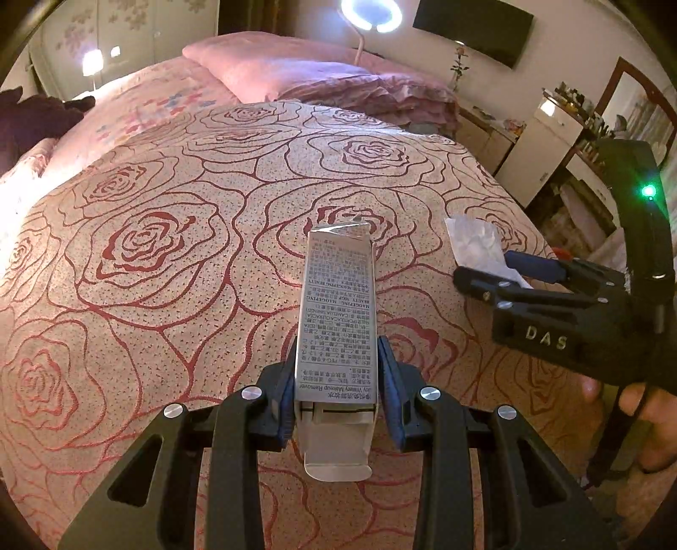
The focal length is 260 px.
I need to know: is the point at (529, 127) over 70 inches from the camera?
No
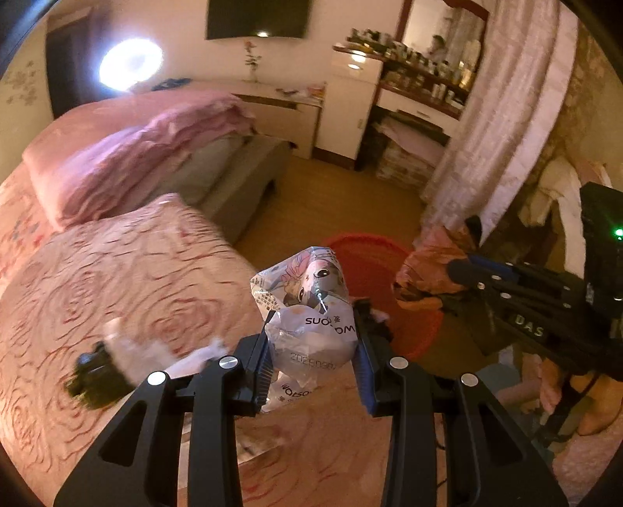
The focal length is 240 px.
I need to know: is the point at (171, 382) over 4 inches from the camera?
No
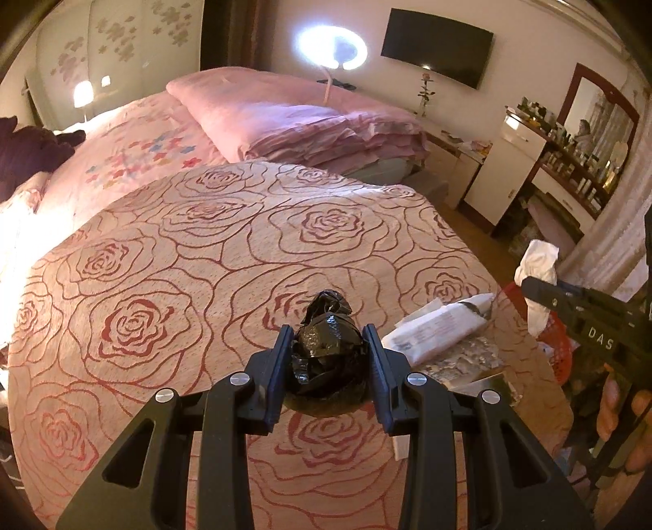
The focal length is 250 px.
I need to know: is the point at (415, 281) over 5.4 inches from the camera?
Yes
